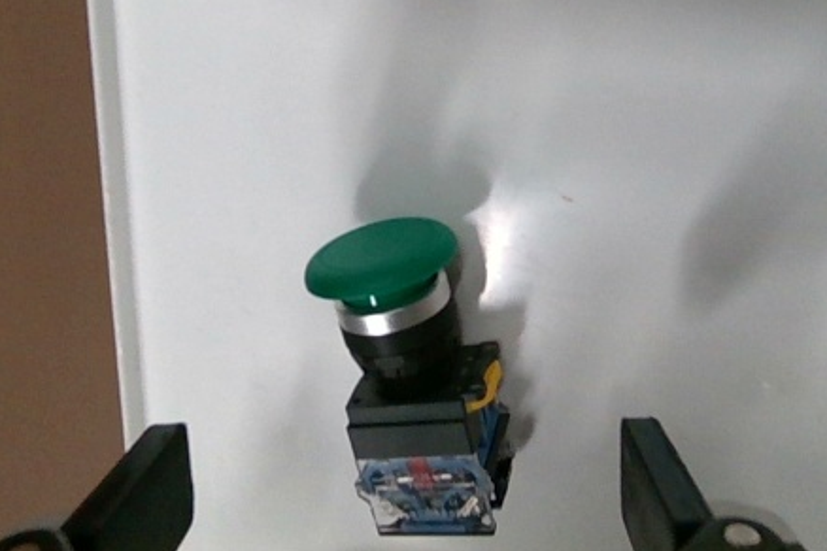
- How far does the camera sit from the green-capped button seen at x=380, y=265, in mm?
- 194 mm.
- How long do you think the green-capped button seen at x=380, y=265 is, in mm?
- 41 mm.
